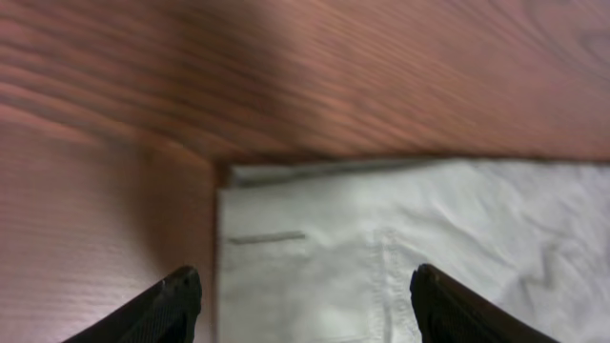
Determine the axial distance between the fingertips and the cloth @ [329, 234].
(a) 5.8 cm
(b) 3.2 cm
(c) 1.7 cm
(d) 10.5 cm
(d)
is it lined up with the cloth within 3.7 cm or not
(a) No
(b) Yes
(a)
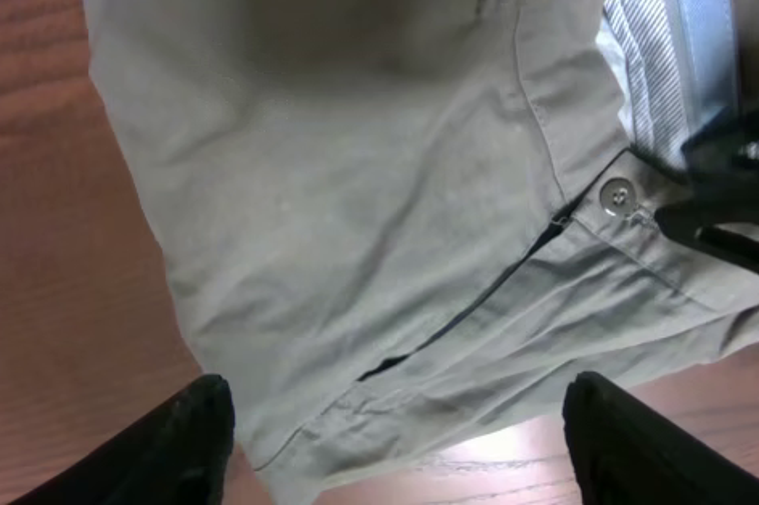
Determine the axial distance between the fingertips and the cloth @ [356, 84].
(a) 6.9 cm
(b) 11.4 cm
(b)
